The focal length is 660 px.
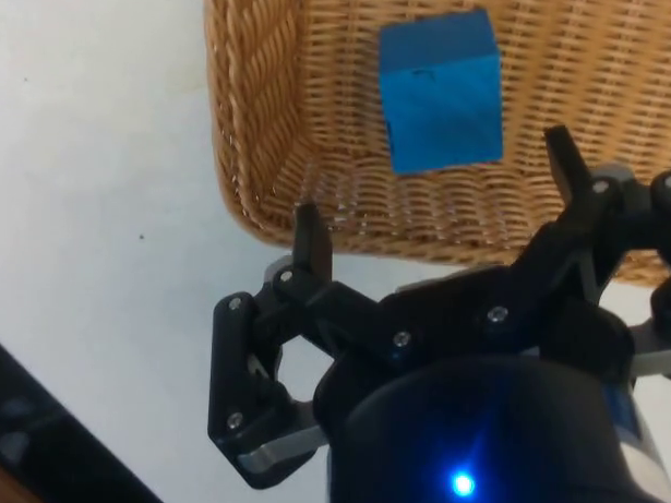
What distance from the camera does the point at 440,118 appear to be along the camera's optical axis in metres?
0.282

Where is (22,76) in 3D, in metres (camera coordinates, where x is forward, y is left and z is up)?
(0.363, 0.168, 0.094)

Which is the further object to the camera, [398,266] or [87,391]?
[87,391]

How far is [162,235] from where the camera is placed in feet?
1.400

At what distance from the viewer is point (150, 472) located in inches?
24.16

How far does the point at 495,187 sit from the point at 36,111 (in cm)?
25.7

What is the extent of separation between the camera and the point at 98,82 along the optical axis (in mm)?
362

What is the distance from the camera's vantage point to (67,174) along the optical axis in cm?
40.2

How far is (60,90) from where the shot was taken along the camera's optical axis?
366mm

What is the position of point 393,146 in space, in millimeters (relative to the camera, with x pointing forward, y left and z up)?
(292, -25, 46)

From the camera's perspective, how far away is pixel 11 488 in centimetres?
73.4

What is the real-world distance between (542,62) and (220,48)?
0.501 ft

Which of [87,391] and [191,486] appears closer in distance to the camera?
[87,391]

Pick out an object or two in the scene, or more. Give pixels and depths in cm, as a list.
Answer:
- basket [251,114]: 30.4 cm

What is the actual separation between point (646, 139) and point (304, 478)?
1.351 feet

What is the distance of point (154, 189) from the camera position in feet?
1.325

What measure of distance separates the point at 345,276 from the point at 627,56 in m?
0.209

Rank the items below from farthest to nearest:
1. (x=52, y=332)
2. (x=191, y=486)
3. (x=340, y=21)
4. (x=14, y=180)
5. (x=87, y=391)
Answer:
(x=191, y=486) → (x=87, y=391) → (x=52, y=332) → (x=14, y=180) → (x=340, y=21)
